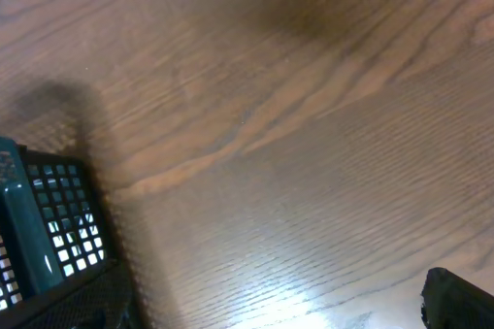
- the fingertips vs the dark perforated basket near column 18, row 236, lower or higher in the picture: Lower
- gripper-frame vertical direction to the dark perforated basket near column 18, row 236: Down
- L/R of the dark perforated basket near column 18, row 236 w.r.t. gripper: Left
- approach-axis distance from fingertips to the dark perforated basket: 19 cm
